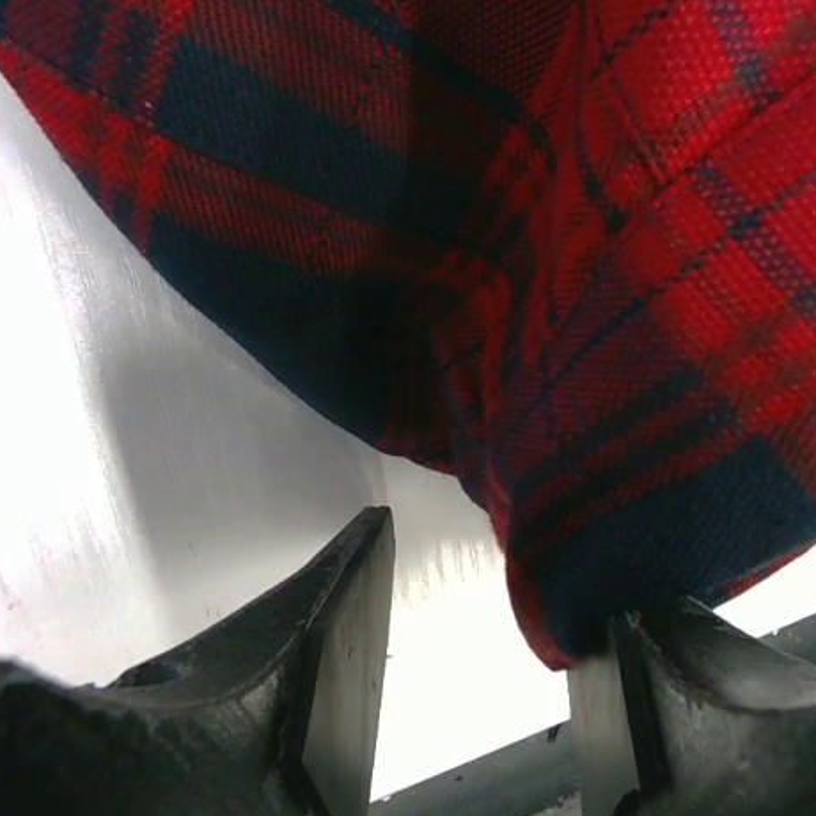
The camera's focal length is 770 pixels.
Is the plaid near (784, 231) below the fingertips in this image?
no
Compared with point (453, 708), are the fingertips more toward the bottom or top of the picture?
top
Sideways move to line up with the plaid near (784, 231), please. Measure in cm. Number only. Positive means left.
-3.6
